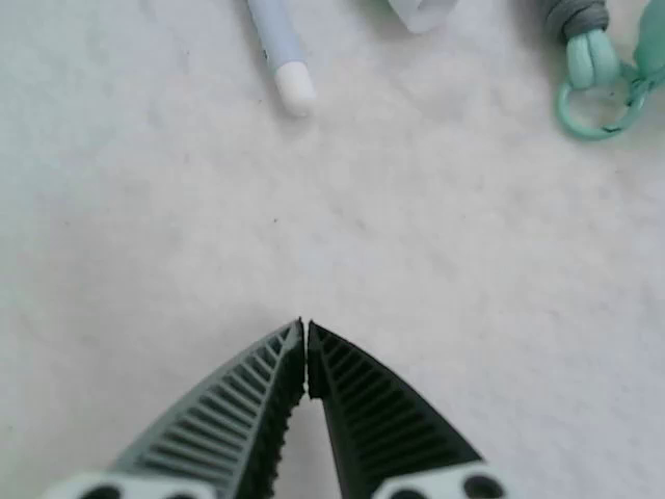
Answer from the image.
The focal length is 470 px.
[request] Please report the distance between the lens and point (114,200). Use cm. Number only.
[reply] 19.2
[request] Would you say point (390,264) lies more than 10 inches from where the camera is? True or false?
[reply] False.
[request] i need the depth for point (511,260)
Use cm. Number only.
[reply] 16.9
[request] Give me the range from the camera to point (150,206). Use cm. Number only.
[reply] 19.0
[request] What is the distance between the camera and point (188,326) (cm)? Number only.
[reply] 18.1
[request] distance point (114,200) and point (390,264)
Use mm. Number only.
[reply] 114
